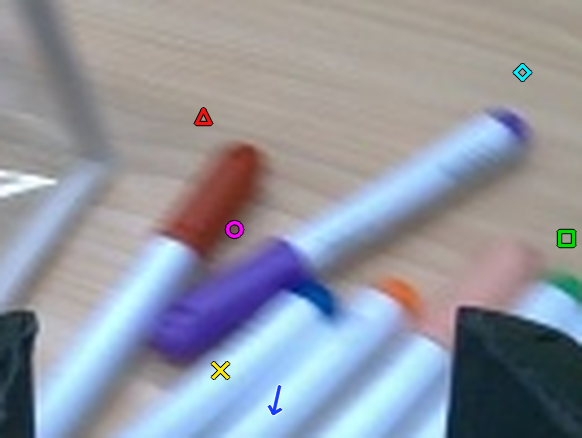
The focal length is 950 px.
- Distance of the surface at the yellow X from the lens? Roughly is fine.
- Close to 24 cm.
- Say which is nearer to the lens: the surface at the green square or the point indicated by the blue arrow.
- The point indicated by the blue arrow, it seems.
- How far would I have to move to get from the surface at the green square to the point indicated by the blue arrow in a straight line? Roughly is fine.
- approx 11 cm
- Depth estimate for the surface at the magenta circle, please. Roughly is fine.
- Around 30 cm.
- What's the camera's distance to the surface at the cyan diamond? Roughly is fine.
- I'd estimate 34 cm.
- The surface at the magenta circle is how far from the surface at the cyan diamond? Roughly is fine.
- Somewhere around 12 cm.
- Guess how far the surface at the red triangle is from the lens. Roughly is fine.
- Around 33 cm.
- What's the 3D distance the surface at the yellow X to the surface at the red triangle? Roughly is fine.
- It's about 12 cm.
